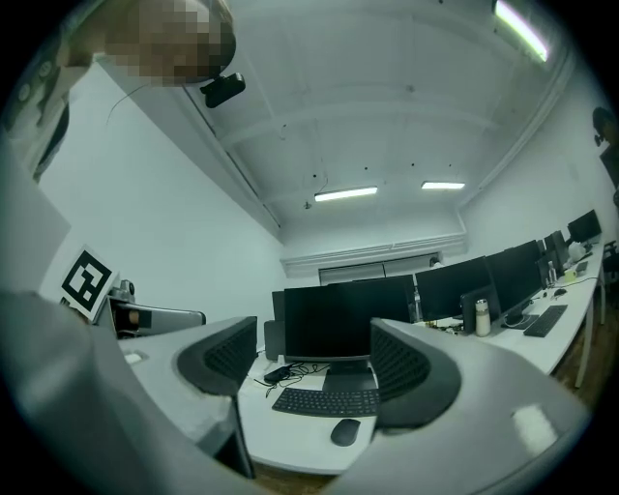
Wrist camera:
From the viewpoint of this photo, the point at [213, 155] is 1.86 m away.
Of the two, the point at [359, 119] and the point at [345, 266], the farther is the point at [345, 266].
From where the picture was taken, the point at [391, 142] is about 2.11 m away.
